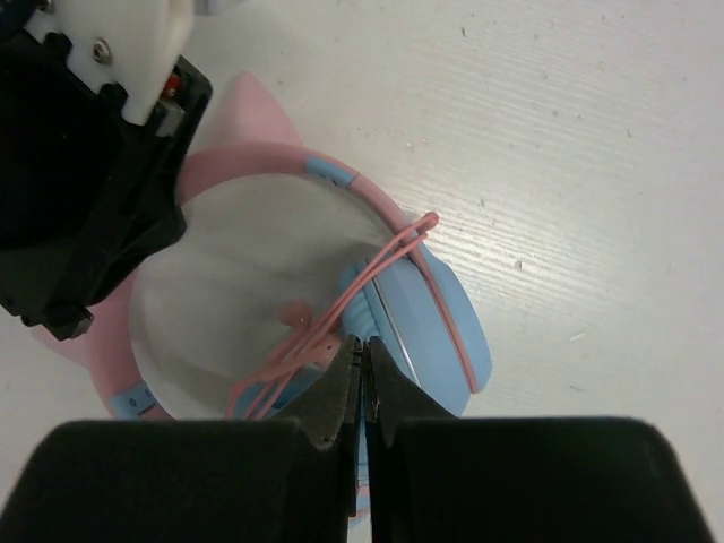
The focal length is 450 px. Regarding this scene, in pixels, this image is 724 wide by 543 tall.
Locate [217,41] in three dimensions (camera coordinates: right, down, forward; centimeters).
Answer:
(-7.7, -12.5, 23.2)

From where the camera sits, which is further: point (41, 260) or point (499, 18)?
point (499, 18)

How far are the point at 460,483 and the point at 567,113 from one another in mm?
258

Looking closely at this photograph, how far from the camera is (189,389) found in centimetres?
25.5

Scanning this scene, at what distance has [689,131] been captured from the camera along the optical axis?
0.245 meters

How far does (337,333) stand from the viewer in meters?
0.207

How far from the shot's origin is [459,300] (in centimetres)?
20.1

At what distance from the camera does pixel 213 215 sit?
244 mm

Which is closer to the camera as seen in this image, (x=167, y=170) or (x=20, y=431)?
(x=167, y=170)

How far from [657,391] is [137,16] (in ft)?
1.010

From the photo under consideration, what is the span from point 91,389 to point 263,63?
20.6 centimetres

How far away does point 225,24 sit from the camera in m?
0.231

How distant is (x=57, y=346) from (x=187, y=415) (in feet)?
0.270

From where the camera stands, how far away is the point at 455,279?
205 mm

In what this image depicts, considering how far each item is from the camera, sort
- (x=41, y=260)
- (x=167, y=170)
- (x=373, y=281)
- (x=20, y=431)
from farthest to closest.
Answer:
(x=20, y=431) > (x=373, y=281) > (x=167, y=170) > (x=41, y=260)

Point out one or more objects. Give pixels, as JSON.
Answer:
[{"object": "thin pink cable", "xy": [373, 266]}]

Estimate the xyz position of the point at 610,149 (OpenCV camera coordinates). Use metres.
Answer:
(0.137, -0.072, 0.245)

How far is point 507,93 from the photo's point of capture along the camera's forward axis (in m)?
0.240
